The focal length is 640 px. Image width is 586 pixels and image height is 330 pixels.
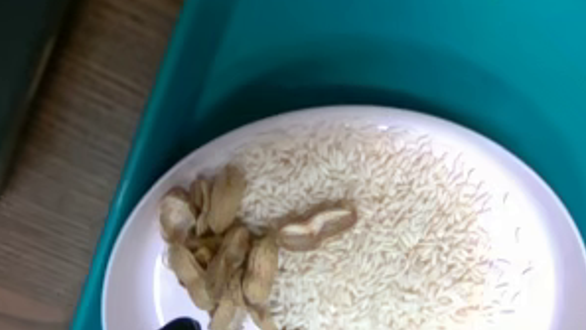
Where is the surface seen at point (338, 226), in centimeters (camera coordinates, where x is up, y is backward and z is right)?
(-2.2, -23.2, 1.7)

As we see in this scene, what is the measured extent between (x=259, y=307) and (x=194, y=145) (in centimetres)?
6.4

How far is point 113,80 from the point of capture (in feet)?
0.781

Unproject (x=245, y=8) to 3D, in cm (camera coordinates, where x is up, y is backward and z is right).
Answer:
(5.2, -21.7, -1.5)

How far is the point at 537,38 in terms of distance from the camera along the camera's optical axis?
0.212 meters

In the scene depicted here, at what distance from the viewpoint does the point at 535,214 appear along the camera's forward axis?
231mm

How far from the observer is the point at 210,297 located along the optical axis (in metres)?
0.240

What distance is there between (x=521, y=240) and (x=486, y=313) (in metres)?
0.036

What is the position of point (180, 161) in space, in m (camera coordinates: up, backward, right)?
(0.002, -0.224, -0.036)

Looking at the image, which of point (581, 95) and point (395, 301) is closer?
point (581, 95)

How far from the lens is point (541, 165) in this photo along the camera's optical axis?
0.232 metres

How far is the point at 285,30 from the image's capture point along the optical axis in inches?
8.67

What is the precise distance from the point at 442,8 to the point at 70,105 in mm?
136

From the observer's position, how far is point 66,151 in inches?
9.90

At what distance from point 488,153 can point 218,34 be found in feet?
0.333

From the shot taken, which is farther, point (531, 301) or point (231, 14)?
point (531, 301)

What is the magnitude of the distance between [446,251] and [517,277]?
34 mm

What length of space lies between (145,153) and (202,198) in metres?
0.025

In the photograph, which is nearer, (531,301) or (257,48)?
(257,48)

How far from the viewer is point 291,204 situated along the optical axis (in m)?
0.233

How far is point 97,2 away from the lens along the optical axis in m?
0.227
